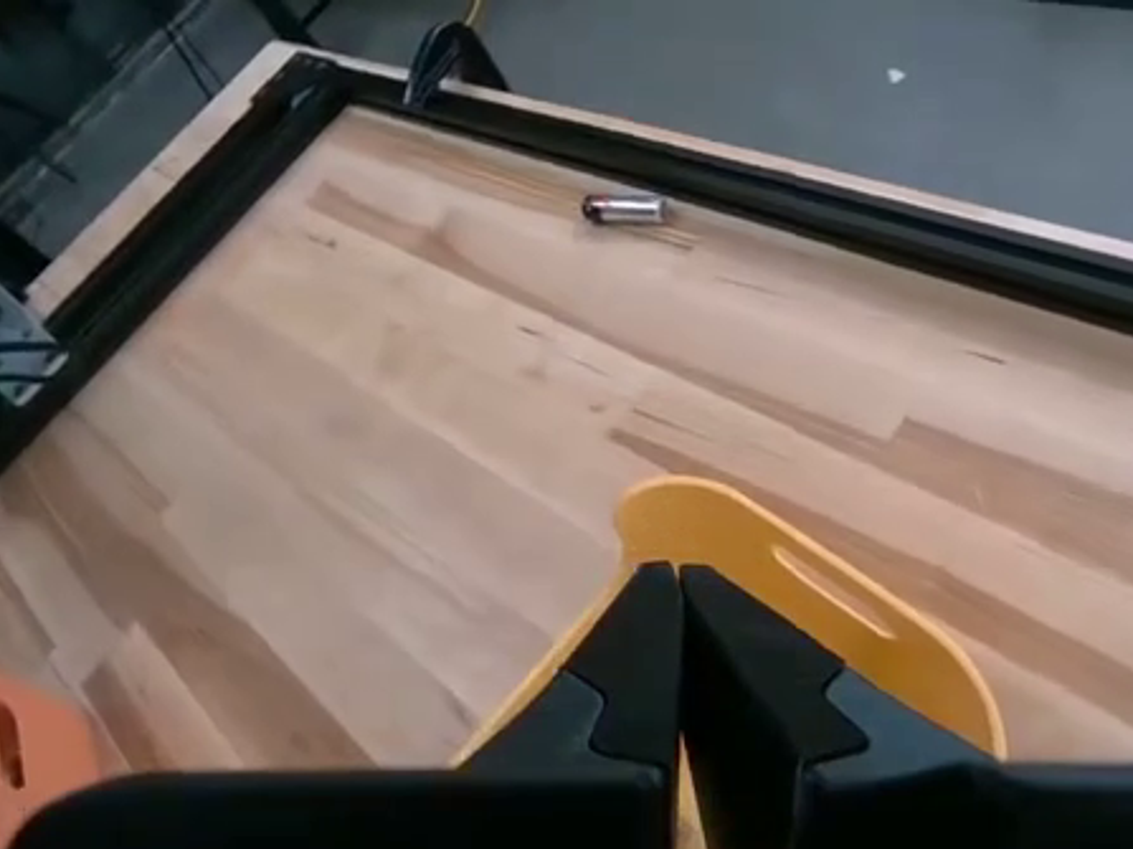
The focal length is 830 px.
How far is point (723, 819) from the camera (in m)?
0.080
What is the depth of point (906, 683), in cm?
25.6
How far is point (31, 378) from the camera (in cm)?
58.5
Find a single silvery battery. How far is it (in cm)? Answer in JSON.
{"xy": [619, 209], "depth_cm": 46.7}
